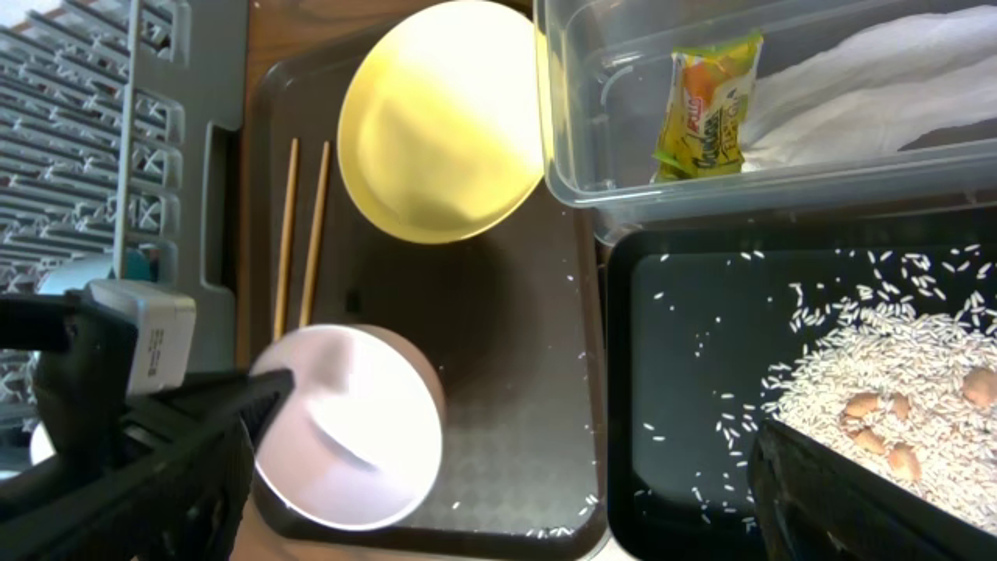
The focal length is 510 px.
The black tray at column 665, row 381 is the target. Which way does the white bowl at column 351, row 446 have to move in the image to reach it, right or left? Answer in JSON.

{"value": "right"}

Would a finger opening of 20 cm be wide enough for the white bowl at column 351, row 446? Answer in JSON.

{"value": true}

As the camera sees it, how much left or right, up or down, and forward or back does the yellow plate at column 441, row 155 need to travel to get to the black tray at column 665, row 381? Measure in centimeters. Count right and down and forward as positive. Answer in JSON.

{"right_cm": 14.8, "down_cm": 15.9, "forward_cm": -7.2}

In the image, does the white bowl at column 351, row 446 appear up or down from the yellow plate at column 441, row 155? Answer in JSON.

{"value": "down"}

